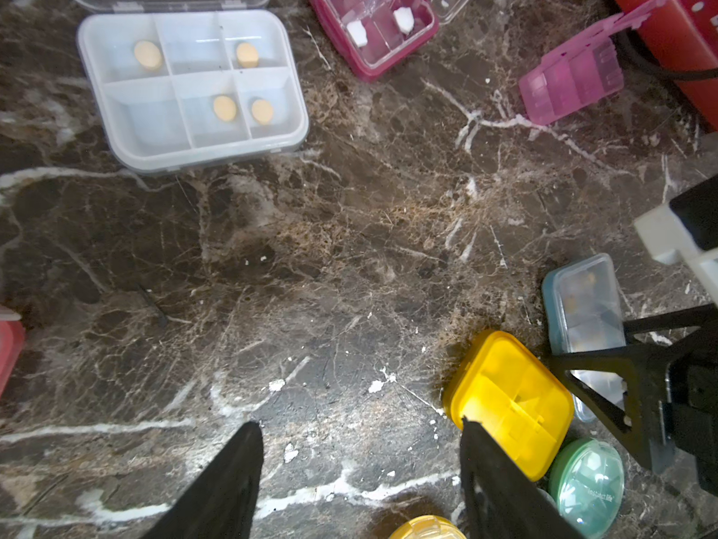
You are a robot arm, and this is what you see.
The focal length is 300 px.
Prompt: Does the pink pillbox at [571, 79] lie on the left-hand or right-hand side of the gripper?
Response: right

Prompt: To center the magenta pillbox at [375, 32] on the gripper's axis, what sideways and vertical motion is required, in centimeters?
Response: right by 1.0 centimeters, up by 12.7 centimeters

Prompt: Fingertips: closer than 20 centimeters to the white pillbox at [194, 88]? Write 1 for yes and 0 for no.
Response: 1

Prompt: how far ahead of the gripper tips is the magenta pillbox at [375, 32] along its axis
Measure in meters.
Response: ~0.168 meters

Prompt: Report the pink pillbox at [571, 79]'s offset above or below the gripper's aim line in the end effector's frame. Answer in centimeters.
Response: up by 10.5 centimeters

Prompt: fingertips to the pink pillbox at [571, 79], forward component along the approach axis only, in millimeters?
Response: ~197 millimeters

